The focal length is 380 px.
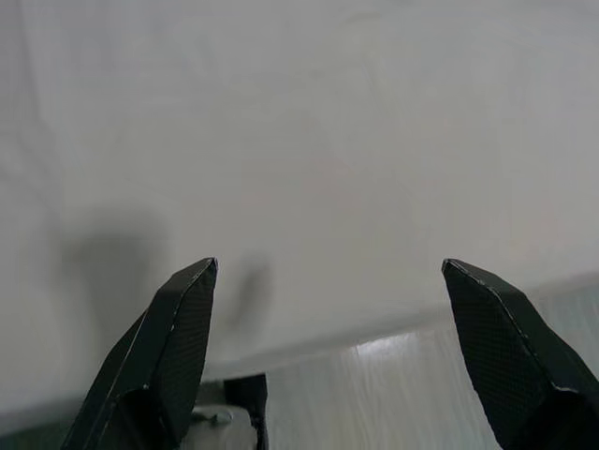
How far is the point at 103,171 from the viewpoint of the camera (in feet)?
0.864

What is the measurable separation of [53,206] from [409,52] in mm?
295

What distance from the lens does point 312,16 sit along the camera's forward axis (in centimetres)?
31.0

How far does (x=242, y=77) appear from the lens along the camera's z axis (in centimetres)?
29.1

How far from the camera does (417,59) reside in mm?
312

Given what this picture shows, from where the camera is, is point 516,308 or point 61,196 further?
point 61,196

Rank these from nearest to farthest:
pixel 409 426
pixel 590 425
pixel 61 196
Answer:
pixel 590 425
pixel 61 196
pixel 409 426

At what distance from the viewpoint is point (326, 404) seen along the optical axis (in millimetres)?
725

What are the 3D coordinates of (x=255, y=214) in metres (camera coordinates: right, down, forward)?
(-0.031, -0.005, 0.270)

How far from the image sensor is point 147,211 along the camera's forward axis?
0.261 m

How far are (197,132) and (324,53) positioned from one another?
0.121 meters

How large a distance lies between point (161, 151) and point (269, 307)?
0.442 ft

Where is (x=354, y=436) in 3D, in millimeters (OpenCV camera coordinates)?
(104, 403, 703)

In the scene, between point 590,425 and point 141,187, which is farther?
point 141,187

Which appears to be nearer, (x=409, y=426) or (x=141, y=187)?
(x=141, y=187)

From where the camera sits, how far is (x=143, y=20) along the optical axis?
29.3 centimetres

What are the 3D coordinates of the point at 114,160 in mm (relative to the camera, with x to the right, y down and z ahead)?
(-130, -43, 266)

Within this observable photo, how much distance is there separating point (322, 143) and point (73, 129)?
0.590 ft

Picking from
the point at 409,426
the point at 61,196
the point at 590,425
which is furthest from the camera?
the point at 409,426

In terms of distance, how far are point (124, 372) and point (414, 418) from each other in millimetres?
779

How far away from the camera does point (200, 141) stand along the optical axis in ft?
0.906

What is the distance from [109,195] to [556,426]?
267 millimetres

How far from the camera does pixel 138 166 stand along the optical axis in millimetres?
267
